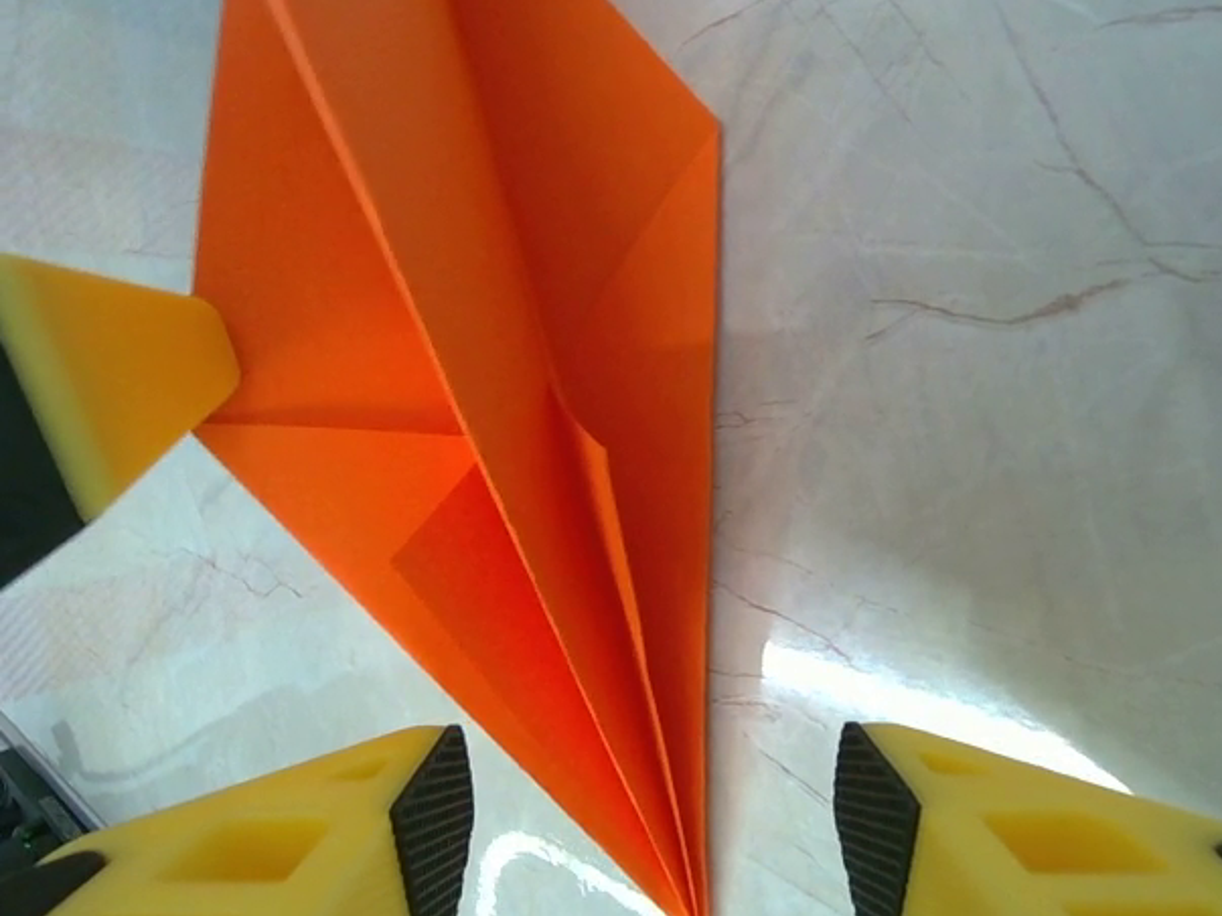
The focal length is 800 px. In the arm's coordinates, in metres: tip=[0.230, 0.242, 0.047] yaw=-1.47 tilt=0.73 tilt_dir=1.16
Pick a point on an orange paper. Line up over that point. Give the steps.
Orange paper: at (497, 187)
Going straight down, the gripper lands at: (805, 664)
Offset right in the picture ≈ -0.056 m
Offset up in the picture ≈ 0.077 m
Picture right, in the arm's axes = (cos(yaw), sin(yaw)) = (cos(-1.47), sin(-1.47)) = (0.101, -0.995)
Picture up, in the arm's axes = (-sin(yaw), cos(yaw)) = (0.995, 0.101)
Move = offset right * picture right + offset up * picture up = -0.056 * (0.101, -0.995) + 0.077 * (0.995, 0.101) = (0.071, 0.063) m
Target = tip + move = (0.230, 0.242) + (0.071, 0.063) = (0.301, 0.305) m
Length of the move = sqrt(0.071^2 + 0.063^2) = 0.095 m
Lined up before moving (within 0.02 m)? 0.095 >= 0.02, so no
